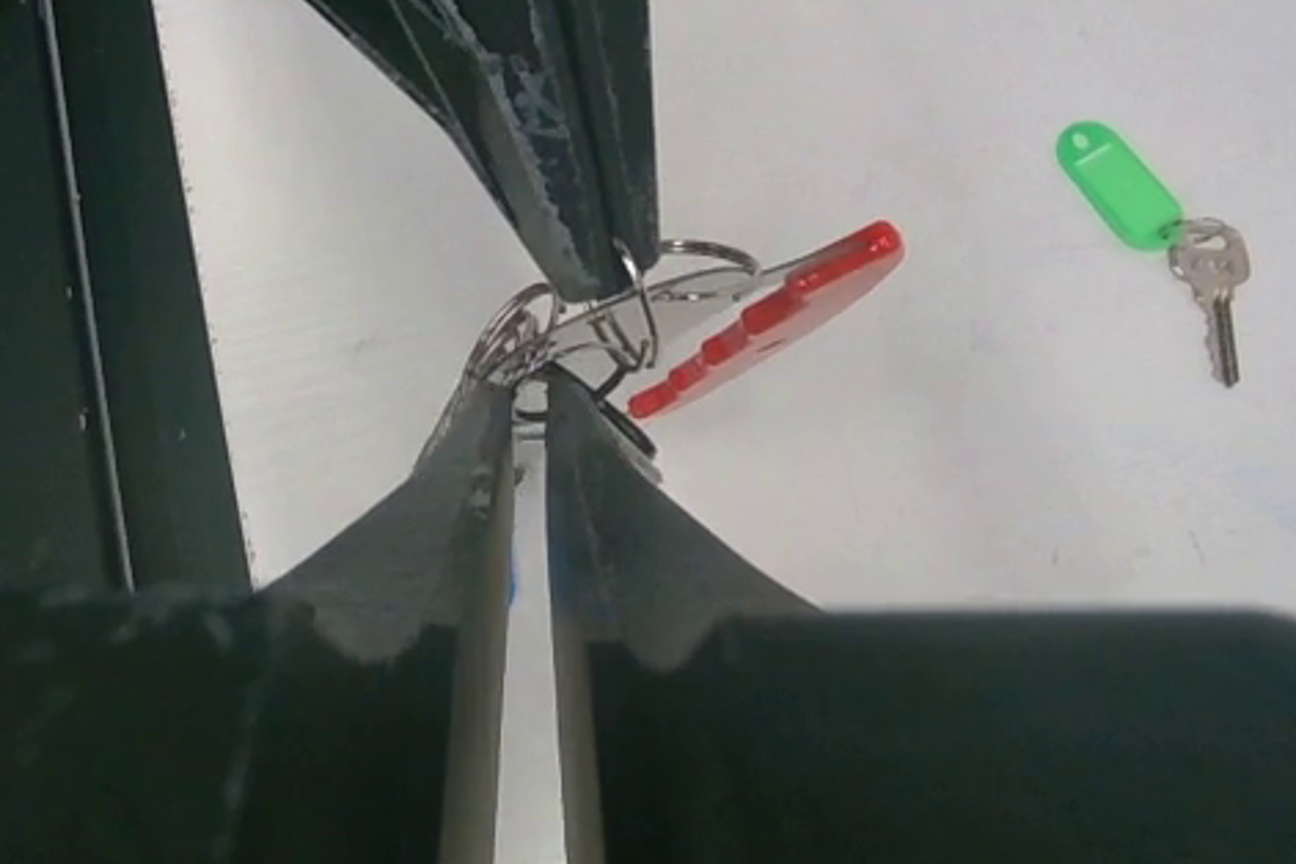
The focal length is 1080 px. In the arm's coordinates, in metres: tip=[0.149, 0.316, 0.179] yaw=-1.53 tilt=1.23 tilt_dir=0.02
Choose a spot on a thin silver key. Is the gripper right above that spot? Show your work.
Thin silver key: pixel (1209, 257)
Going straight down, the gripper lands at: (510, 540)
Gap right in the picture ≈ 0.221 m
Gap up in the picture ≈ 0.087 m
Picture right, in the arm's axes = (cos(yaw), sin(yaw)) = (cos(-1.53), sin(-1.53)) = (0.041, -0.999)
Picture up, in the arm's axes = (-sin(yaw), cos(yaw)) = (0.999, 0.041)
Move = gap right · picture right + gap up · picture up = 0.221 · (0.041, -0.999) + 0.087 · (0.999, 0.041) = (0.096, -0.217) m
New position = tip + move = (0.149, 0.316) + (0.096, -0.217) = (0.245, 0.099) m
Distance to move = √(0.096² + (-0.217)²) = 0.237 m
Lined up (within 0.02 m)? 0.237 ≥ 0.02, so no
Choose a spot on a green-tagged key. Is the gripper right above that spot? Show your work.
Green-tagged key: pixel (1099, 160)
Going straight down, the gripper lands at: (510, 540)
Gap right in the picture ≈ 0.189 m
Gap up in the picture ≈ 0.118 m
Picture right, in the arm's axes = (cos(yaw), sin(yaw)) = (cos(-1.53), sin(-1.53)) = (0.041, -0.999)
Picture up, in the arm's axes = (-sin(yaw), cos(yaw)) = (0.999, 0.041)
Move = gap right · picture right + gap up · picture up = 0.189 · (0.041, -0.999) + 0.118 · (0.999, 0.041) = (0.126, -0.184) m
New position = tip + move = (0.149, 0.316) + (0.126, -0.184) = (0.275, 0.132) m
Distance to move = √(0.126² + (-0.184)²) = 0.223 m
Lined up (within 0.02 m)? 0.223 ≥ 0.02, so no
